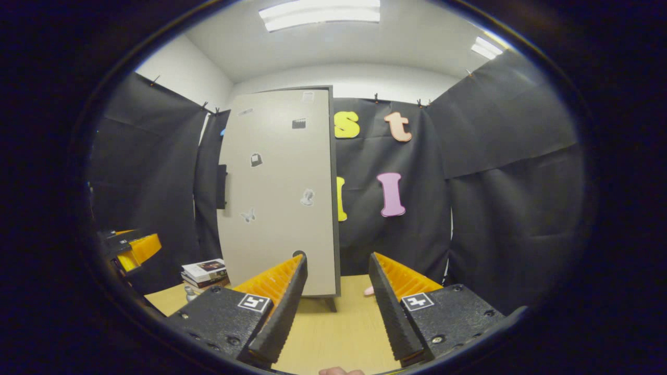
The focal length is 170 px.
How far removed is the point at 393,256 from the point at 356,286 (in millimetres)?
332

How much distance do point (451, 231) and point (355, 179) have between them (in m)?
0.712

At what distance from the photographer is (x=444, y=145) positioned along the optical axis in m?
0.869

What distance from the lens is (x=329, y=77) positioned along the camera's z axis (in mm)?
1262

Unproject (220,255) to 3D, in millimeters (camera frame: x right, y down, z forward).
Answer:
(-699, 445, 779)

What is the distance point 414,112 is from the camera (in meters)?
0.994

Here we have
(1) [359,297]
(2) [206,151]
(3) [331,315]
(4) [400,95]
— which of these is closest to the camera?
(3) [331,315]

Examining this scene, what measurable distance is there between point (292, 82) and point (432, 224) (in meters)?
1.864

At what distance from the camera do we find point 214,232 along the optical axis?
79.1 cm

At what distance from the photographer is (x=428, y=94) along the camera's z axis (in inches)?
42.74

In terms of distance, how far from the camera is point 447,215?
2.789 feet

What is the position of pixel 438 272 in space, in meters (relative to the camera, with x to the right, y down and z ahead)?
(0.674, 0.594, 0.813)

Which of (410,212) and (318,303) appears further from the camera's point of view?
(410,212)

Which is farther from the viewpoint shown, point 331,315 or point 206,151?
point 206,151

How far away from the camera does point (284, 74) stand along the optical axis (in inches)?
53.84

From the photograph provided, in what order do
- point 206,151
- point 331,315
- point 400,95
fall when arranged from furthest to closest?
point 400,95 > point 206,151 > point 331,315

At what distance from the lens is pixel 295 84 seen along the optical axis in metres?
1.308

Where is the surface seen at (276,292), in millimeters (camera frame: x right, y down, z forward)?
(-37, 74, 84)

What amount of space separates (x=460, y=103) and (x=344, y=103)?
2.581ft

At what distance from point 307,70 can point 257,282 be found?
2.017m

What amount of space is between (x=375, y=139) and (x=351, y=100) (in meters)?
0.396

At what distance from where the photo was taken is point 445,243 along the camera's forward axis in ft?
2.720

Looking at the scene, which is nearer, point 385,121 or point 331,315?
point 331,315
